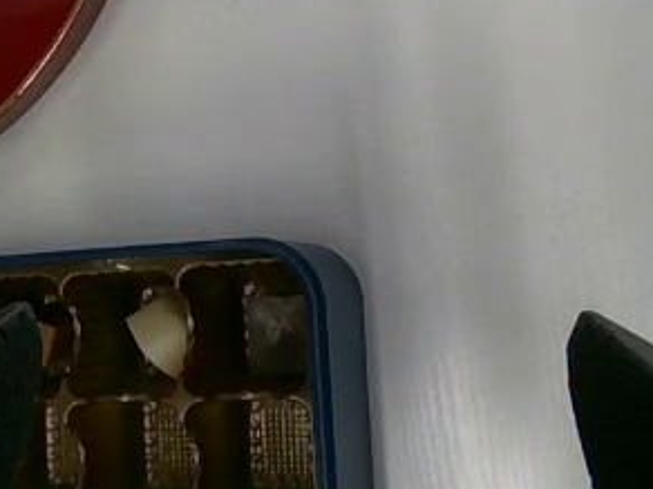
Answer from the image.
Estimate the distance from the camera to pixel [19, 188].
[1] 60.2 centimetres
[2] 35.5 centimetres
[2]
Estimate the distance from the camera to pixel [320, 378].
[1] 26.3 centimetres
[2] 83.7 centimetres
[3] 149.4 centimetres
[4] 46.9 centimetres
[1]
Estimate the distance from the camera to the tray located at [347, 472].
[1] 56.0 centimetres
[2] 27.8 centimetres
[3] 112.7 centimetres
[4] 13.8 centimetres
[2]
